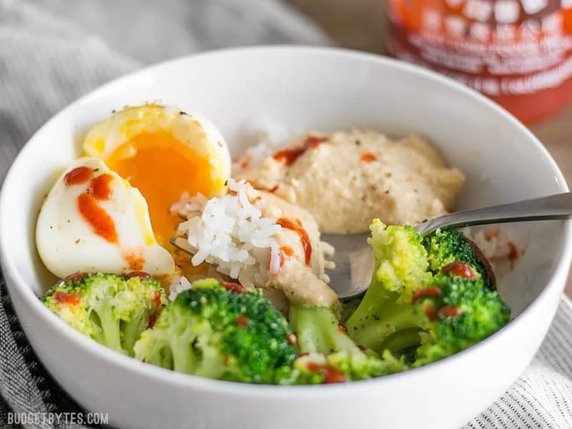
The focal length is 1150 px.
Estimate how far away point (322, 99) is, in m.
0.405
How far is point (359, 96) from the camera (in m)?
0.401
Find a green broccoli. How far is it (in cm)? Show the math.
Position in the image: (220, 334)
Endpoints: (146, 330), (294, 340)
Span in pixels = sqrt((294 - 146)^2 + (340 - 330)^2) = 148 px
Real span: about 3.8 cm
Depth = focal length * real span / span in pixels = 1150 * 3.8 / 148 = 29.5 cm
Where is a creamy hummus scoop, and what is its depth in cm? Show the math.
Position in the image: (359, 179)
Endpoints: (241, 171), (462, 186)
Span in pixels = sqrt((462 - 241)^2 + (186 - 171)^2) = 222 px
Real span: about 7.1 cm
Depth = focal length * real span / span in pixels = 1150 * 7.1 / 222 = 36.8 cm
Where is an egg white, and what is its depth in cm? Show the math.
Position in the image: (161, 123)
Endpoints: (94, 126), (225, 143)
Span in pixels = sqrt((225 - 94)^2 + (143 - 126)^2) = 132 px
Real span: about 4.1 cm
Depth = focal length * real span / span in pixels = 1150 * 4.1 / 132 = 35.7 cm
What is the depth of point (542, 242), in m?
0.339
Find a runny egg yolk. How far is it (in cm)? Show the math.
Position in the image: (163, 176)
Endpoints: (133, 137), (180, 222)
Span in pixels = sqrt((180 - 133)^2 + (222 - 137)^2) = 97 px
Real span: about 3.0 cm
Depth = focal length * real span / span in pixels = 1150 * 3.0 / 97 = 35.6 cm
